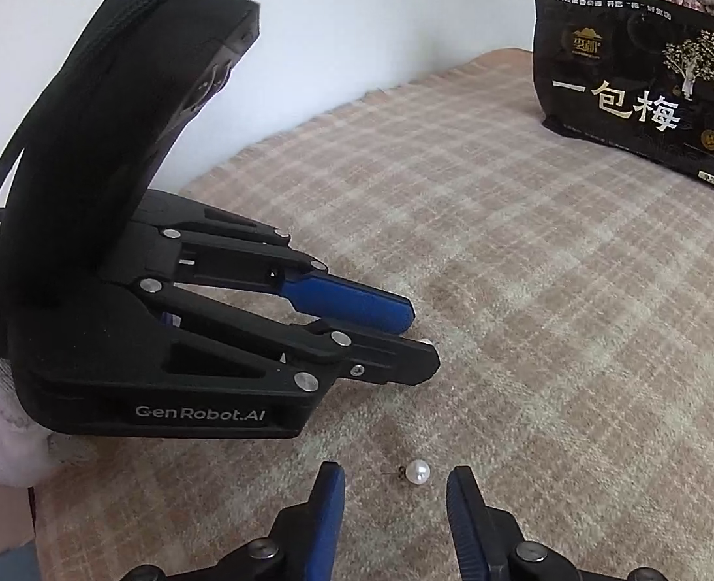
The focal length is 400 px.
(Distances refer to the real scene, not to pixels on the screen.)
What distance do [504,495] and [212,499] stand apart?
11.9 cm

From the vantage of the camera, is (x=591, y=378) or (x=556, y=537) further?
(x=591, y=378)

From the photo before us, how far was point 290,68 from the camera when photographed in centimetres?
40.0

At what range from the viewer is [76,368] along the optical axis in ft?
0.236

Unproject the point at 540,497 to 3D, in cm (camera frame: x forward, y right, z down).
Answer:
(11.5, 6.3, 7.0)

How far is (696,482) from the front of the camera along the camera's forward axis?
0.316 ft

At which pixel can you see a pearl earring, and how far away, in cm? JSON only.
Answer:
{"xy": [419, 472], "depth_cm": 13.2}

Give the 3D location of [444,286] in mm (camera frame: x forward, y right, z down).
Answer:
(197, 43, -2)

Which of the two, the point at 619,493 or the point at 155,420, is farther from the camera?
the point at 619,493

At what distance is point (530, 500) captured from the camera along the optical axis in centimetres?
11.5

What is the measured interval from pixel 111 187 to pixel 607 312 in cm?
19.4

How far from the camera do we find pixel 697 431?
0.362 feet

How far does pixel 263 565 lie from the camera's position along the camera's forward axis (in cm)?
6.6

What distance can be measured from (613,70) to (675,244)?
164 mm

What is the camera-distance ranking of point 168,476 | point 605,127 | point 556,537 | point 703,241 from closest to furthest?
point 556,537 → point 168,476 → point 703,241 → point 605,127

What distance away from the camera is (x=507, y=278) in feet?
0.629

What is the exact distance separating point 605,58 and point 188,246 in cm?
32.9

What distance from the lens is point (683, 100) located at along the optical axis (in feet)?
0.687
